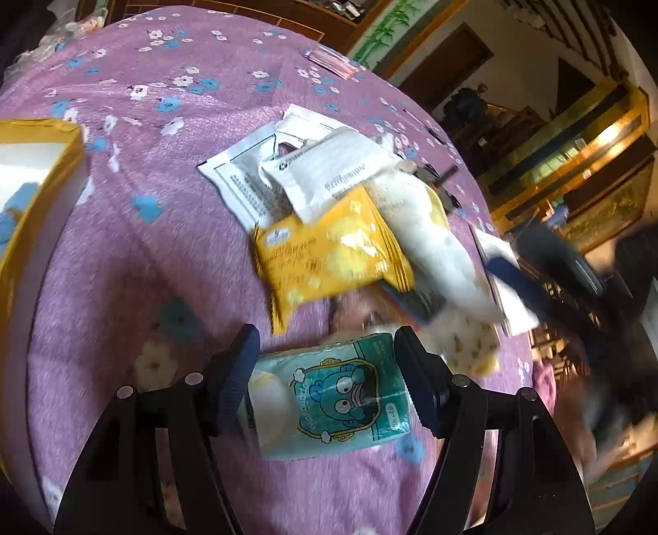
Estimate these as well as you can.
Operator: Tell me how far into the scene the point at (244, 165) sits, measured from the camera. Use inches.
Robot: Roughly 6.3 inches.
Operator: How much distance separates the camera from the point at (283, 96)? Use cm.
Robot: Roughly 24.8 centimeters.
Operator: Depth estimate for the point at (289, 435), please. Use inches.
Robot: Roughly 3.6 inches.
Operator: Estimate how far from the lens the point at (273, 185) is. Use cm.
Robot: Roughly 15.1 centimeters.
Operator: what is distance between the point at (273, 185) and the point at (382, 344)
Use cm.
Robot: Roughly 11.2 centimeters.
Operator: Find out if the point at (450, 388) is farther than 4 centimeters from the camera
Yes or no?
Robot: Yes.
